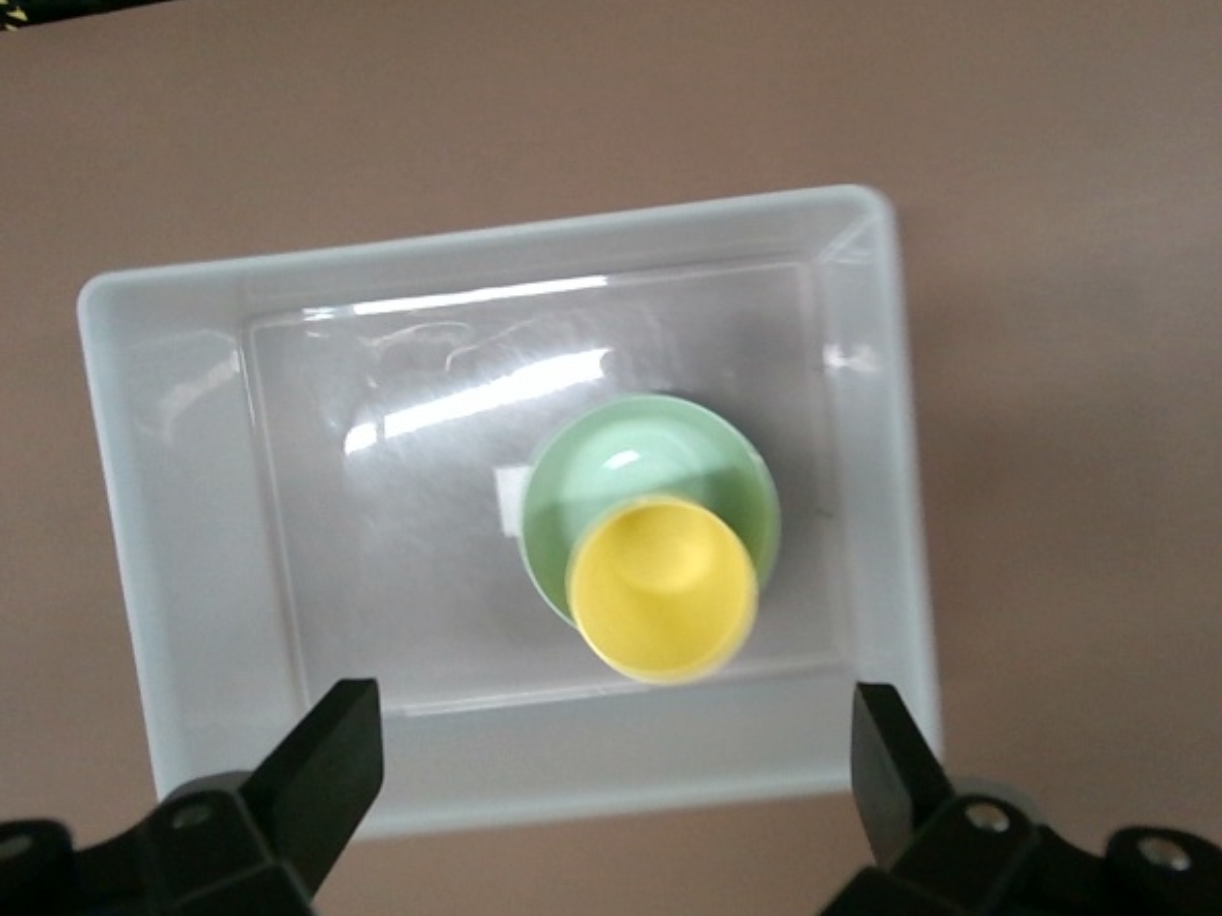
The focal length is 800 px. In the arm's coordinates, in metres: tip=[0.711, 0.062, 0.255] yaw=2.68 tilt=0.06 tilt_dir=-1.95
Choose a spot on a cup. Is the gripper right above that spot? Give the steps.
Cup: at (662, 590)
Where the gripper would land: (648, 556)
Error right in the image ≈ 0.006 m
Error up in the image ≈ -0.016 m
Image right, in the arm's axes = (cos(yaw), sin(yaw)) = (cos(2.68), sin(2.68)) = (-0.895, 0.445)
Image up, in the arm's axes = (-sin(yaw), cos(yaw)) = (-0.445, -0.895)
Move = error right · image right + error up · image up = 0.006 · (-0.895, 0.445) + (-0.016) · (-0.445, -0.895) = (0.002, 0.017) m
Goal = tip + move = (0.711, 0.062) + (0.002, 0.017) = (0.713, 0.079) m
Length of the move = √(0.002² + 0.017²) = 0.017 m
Lined up (within 0.02 m)? 0.017 < 0.02, so yes
